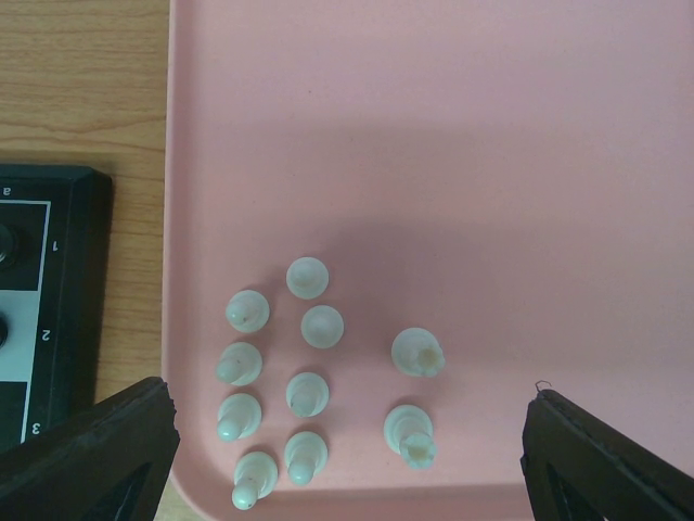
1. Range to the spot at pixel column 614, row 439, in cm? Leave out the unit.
6.7
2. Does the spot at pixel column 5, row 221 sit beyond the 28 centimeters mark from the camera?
No.
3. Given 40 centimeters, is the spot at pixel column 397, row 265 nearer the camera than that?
Yes.
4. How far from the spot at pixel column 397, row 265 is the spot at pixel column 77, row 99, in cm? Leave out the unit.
14.9
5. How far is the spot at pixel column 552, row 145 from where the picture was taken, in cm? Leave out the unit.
17.0
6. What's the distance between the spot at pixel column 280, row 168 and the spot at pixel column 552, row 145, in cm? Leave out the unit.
11.0
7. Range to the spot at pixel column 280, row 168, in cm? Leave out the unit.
16.9
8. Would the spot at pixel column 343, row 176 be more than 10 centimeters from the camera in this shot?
Yes.
